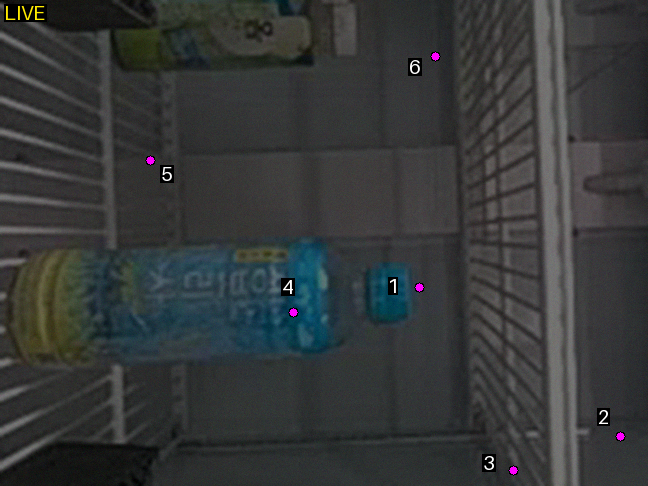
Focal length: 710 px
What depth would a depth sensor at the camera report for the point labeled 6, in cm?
69.0 centimetres
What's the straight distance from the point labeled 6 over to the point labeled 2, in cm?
40.5 centimetres
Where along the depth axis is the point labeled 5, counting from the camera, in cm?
66.8 centimetres
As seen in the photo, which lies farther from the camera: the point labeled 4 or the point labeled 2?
The point labeled 2
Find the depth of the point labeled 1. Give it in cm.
69.9 centimetres
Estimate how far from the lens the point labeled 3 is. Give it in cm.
48.2 centimetres
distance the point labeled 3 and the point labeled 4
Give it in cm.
22.1 centimetres
